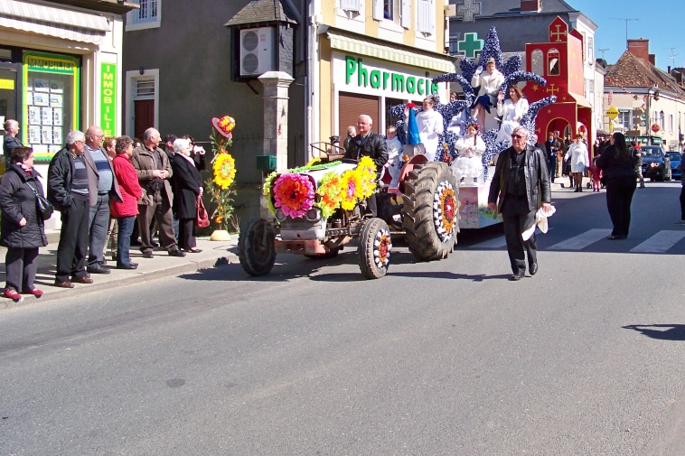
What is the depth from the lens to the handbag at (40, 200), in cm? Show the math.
Edges: (34, 178), (48, 219)
Physical size across the line of sight ≈ 44.8 cm
Size in the image = √((48 − 34)² + (219 − 178)²) = 43 px
Focal length ≈ 880 px
Depth = focal length × physical size / size in the image = 880 × 44.8 / 43 = 916.8 cm
